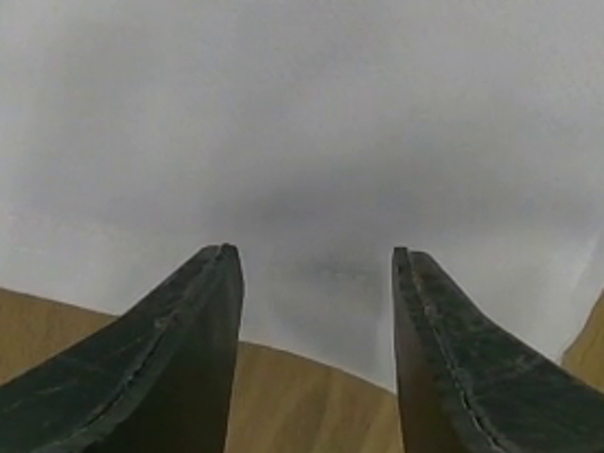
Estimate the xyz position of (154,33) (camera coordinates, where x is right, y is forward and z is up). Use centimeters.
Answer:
(-2.6, 15.3, 3.5)

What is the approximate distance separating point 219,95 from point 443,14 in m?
0.043

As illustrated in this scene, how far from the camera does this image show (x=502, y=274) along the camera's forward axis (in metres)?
0.170

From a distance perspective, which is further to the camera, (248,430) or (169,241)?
(248,430)

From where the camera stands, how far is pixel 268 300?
177 millimetres

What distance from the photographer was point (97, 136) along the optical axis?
163mm

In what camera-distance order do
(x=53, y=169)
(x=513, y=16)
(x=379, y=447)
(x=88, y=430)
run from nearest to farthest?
(x=88, y=430) → (x=513, y=16) → (x=53, y=169) → (x=379, y=447)

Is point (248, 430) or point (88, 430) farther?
point (248, 430)

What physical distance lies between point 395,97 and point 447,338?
66mm

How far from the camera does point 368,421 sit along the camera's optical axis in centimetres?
18.9

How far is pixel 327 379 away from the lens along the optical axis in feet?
0.607

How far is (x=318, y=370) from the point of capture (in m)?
0.184

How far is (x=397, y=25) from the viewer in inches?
5.86

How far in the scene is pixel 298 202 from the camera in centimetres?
16.6

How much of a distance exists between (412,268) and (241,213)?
0.048 metres

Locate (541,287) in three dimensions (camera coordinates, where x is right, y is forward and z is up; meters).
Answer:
(0.048, 0.171, -0.012)

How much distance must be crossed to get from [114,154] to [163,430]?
3.09 inches

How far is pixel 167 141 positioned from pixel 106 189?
0.016 metres

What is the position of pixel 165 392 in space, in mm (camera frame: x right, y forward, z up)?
(-15, 98, -18)

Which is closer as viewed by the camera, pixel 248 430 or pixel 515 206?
pixel 515 206

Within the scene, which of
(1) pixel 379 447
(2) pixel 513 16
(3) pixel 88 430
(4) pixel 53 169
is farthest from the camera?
(1) pixel 379 447

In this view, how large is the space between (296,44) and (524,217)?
0.180 ft

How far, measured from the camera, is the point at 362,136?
0.159m
